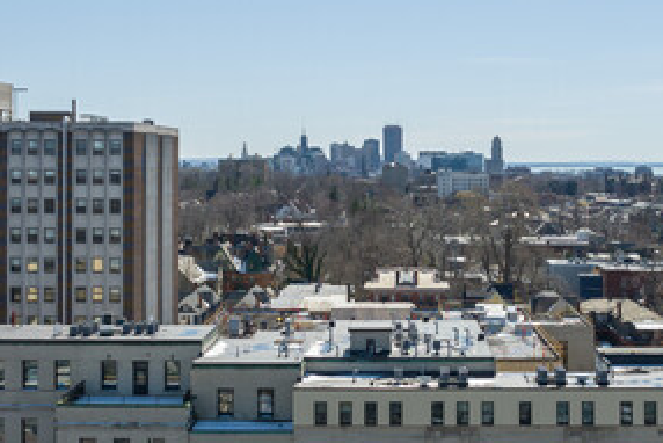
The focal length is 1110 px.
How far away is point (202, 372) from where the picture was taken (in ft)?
218

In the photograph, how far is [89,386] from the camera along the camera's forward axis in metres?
68.4

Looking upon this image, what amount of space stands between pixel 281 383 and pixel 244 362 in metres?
2.53

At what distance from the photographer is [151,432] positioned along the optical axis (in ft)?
211

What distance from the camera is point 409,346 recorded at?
70166 mm

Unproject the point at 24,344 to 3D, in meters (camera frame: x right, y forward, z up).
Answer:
(-18.64, 69.00, -7.50)

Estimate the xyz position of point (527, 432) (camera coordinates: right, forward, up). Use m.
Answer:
(11.02, 62.03, -11.87)

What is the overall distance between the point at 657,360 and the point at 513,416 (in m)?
15.2

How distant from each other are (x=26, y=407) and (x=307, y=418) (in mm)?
18038

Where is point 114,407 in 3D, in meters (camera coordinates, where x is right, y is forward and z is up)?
(-12.37, 64.67, -10.65)

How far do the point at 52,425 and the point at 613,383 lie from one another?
3377 centimetres

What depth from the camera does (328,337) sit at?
75.2 metres

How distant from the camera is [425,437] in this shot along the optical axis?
205 feet

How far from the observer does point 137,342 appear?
6829cm

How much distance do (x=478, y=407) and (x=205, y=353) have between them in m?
17.8

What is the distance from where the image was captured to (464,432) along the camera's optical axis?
62.3 metres

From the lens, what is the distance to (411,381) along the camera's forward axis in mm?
64810
